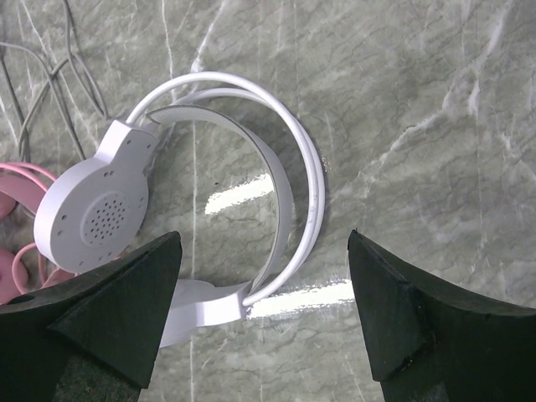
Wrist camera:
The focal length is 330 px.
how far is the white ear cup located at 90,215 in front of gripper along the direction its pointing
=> 7.0 cm
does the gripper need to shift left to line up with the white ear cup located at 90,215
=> yep
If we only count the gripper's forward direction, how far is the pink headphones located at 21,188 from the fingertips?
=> 13.4 cm
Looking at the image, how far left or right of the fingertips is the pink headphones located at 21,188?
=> 24.8 cm to the left
